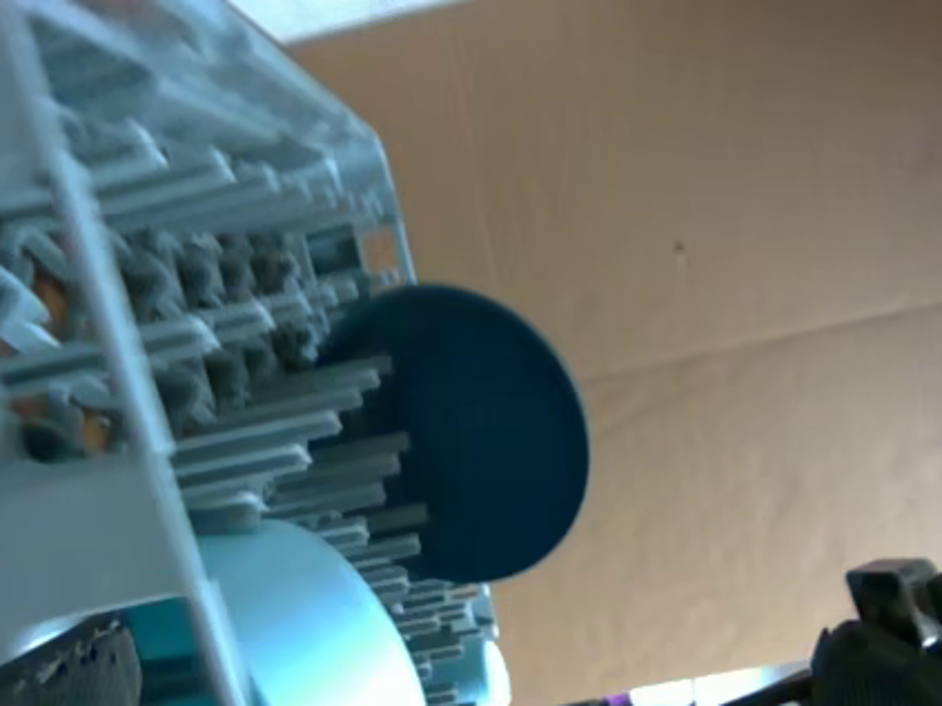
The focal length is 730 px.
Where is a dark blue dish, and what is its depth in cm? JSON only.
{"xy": [479, 393], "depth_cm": 45.9}
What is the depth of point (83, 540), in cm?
16.3
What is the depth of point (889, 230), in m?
0.745
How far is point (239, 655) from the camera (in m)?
0.180
